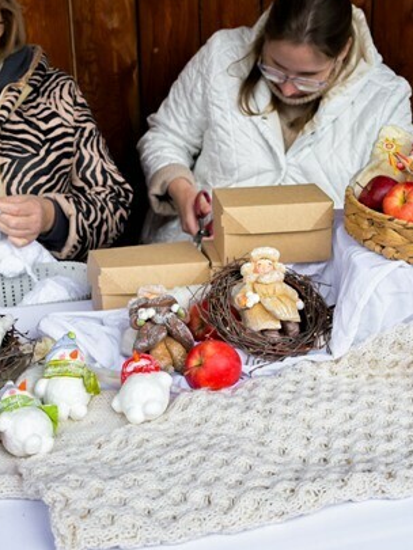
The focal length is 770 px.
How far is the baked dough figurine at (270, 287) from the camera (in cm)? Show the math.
Edges: (266, 246), (266, 335)
Physical span: about 13.6 cm
Span in the image = 335 - 246 = 89 px
Depth = focal length * physical span / span in the image = 770 * 13.6 / 89 = 117.7 cm
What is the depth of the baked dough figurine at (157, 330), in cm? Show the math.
Edges: (163, 290), (164, 370)
Physical span: about 12.0 cm
Span in the image = sqrt((164 - 163)^2 + (370 - 290)^2) = 80 px
Depth = focal length * physical span / span in the image = 770 * 12.0 / 80 = 115.5 cm
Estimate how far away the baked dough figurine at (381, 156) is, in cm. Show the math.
Edges: (395, 125), (357, 195)
Physical span: about 14.3 cm
Span in the image = sqrt((395 - 357)^2 + (195 - 125)^2) = 80 px
Depth = focal length * physical span / span in the image = 770 * 14.3 / 80 = 137.6 cm
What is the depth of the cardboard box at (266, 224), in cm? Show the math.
Edges: (211, 224), (334, 224)
Physical span: about 21.0 cm
Span in the image = 334 - 211 = 123 px
Depth = focal length * physical span / span in the image = 770 * 21.0 / 123 = 131.5 cm
